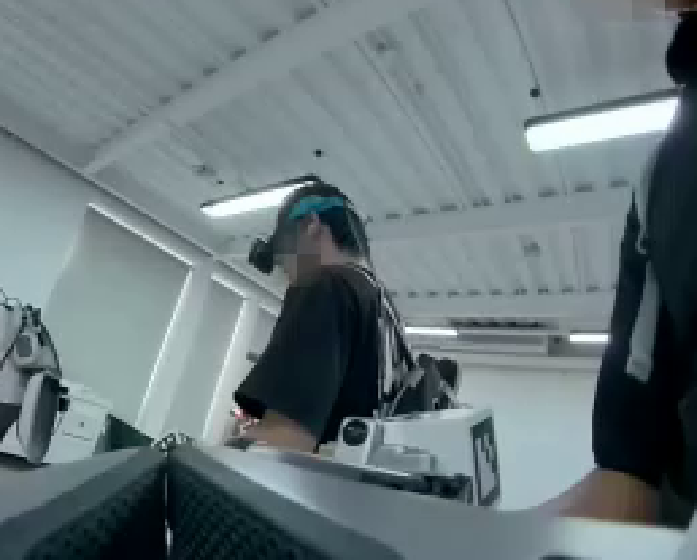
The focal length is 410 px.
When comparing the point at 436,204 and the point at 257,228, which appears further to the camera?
the point at 257,228

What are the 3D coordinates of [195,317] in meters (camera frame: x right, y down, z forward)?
(-1.701, 0.455, 4.448)

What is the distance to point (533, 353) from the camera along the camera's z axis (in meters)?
5.405

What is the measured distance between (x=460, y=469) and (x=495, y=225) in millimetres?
3180

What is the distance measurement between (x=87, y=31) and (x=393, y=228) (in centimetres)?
276.3

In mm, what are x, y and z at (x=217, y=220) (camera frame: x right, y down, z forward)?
(-1353, -639, 4168)

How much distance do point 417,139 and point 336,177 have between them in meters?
0.736

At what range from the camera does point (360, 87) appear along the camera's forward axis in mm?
2260

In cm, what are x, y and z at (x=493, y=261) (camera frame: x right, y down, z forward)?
(135.0, -16.5, 404.6)

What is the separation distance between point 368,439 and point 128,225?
4188mm

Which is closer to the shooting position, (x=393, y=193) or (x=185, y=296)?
(x=393, y=193)

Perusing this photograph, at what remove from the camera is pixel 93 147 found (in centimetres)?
300.7

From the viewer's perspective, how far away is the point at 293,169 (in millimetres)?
3086

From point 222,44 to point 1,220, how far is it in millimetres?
2446

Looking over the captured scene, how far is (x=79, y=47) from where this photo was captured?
194.0cm

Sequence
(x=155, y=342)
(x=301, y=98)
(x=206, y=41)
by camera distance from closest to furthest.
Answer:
(x=206, y=41)
(x=301, y=98)
(x=155, y=342)

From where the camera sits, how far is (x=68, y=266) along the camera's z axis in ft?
10.332

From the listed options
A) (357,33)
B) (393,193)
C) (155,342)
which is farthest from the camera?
(155,342)

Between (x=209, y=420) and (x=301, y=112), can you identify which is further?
(x=209, y=420)

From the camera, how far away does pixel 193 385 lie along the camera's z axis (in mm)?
4562

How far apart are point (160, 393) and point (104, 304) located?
123.6 cm

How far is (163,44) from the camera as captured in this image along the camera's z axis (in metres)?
1.979

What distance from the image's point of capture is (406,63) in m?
2.073
